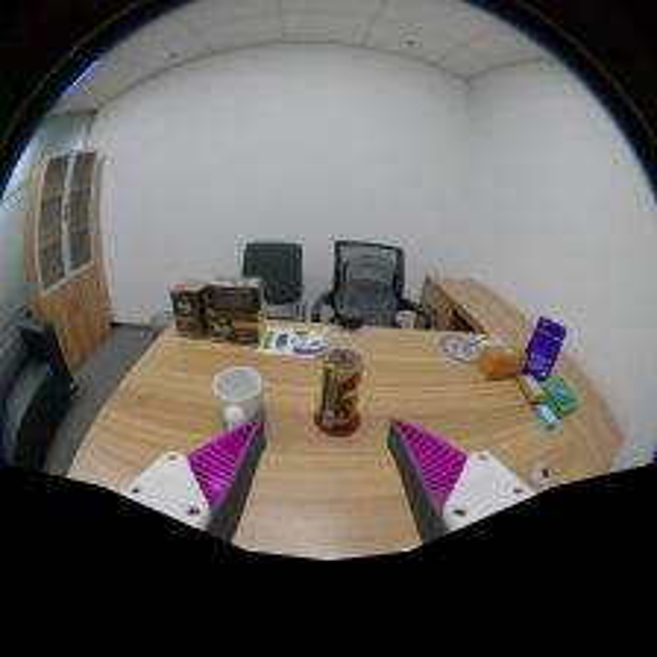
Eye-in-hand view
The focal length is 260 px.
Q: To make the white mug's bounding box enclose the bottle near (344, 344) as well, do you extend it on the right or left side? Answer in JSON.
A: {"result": "right"}
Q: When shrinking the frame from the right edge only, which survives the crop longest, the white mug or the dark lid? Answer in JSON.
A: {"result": "the white mug"}
